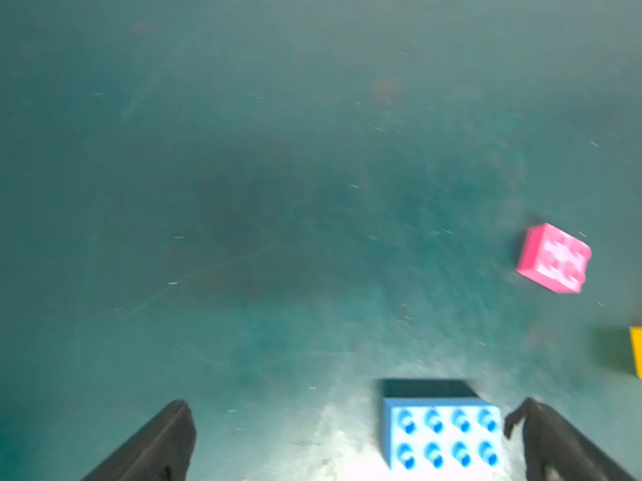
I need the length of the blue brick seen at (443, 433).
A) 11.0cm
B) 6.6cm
B
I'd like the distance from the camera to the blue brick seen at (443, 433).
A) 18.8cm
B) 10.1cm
A
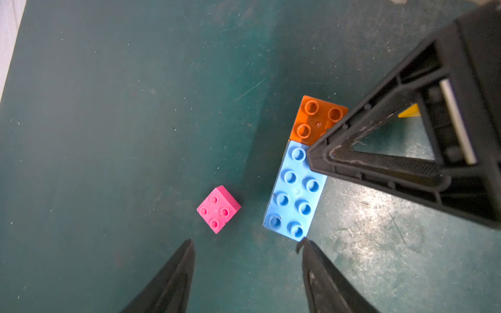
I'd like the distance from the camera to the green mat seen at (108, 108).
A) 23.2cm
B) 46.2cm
A
